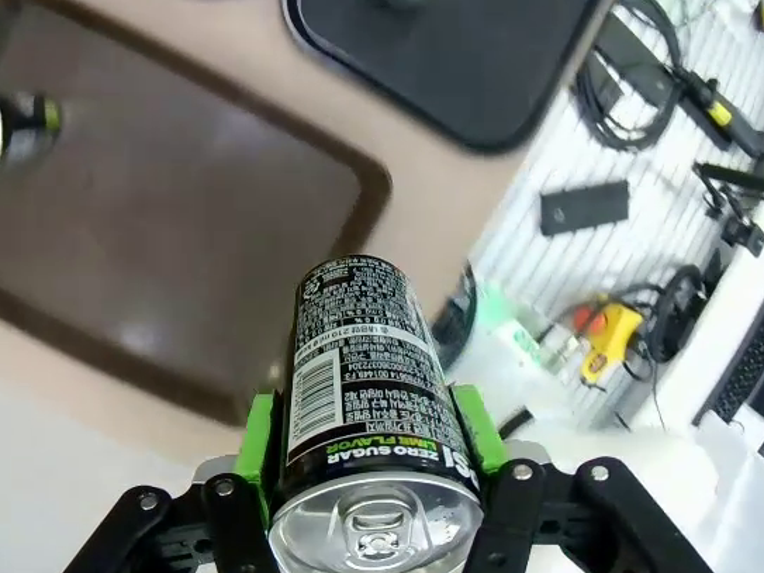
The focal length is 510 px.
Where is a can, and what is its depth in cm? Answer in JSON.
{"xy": [379, 477], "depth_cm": 9.5}
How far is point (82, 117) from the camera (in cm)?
37.9
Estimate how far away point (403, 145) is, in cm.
44.7
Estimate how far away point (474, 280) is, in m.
0.682
